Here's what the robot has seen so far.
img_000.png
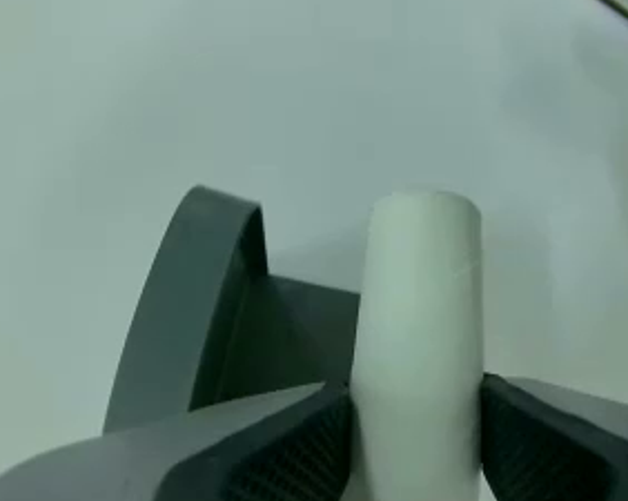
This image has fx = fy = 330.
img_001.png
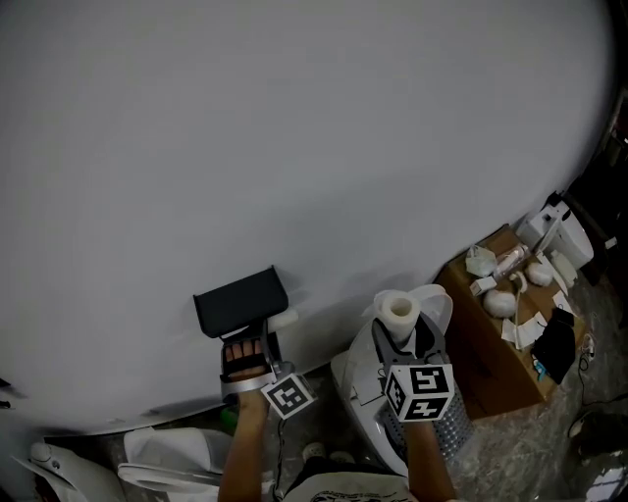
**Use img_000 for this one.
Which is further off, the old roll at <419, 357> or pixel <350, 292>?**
pixel <350, 292>

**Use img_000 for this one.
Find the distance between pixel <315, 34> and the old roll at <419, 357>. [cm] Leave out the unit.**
29.2

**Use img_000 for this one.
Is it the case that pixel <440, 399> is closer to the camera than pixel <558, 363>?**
yes

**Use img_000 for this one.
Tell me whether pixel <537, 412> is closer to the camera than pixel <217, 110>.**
yes

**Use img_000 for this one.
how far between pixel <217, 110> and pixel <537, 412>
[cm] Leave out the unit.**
24.5

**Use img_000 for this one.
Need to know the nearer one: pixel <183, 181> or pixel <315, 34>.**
pixel <183, 181>

